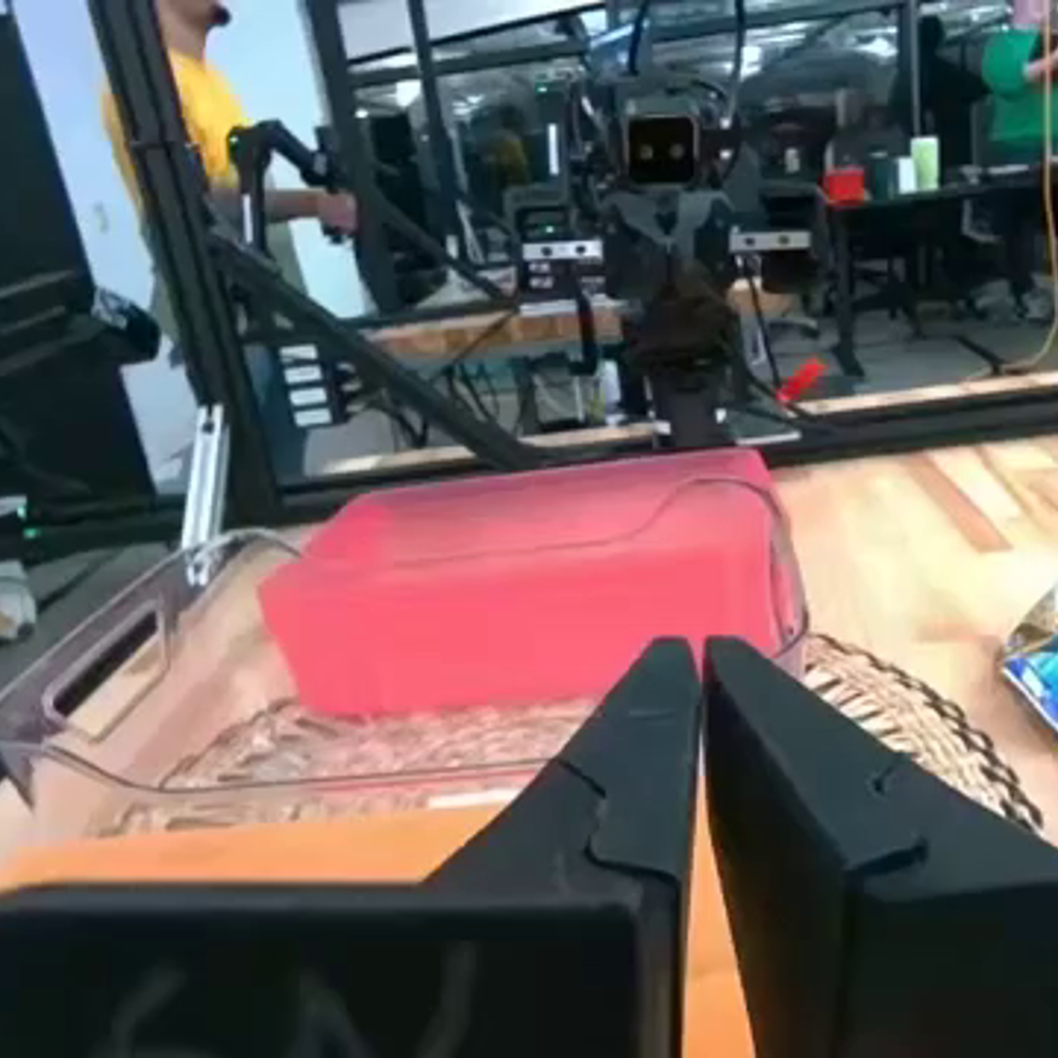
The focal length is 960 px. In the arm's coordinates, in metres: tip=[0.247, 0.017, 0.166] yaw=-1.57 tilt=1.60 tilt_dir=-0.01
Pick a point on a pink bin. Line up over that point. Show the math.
Pink bin: pixel (483, 592)
Where the gripper would land: below the picture
Error right in the picture: about -0.091 m
Error up in the picture: about 0.295 m
Picture right, in the arm's axes = (cos(yaw), sin(yaw)) = (cos(-1.57), sin(-1.57)) = (0.001, -1.000)
Picture up, in the arm's axes = (-sin(yaw), cos(yaw)) = (1.000, 0.001)
Move = error right * picture right + error up * picture up = -0.091 * (0.001, -1.000) + 0.295 * (1.000, 0.001) = (0.295, 0.091) m
Goal = tip + move = (0.247, 0.017) + (0.295, 0.091) = (0.542, 0.108) m
Distance to move = sqrt(0.295^2 + 0.091^2) = 0.309 m
Already lined up (within 0.02 m)? 0.309 >= 0.02, so no
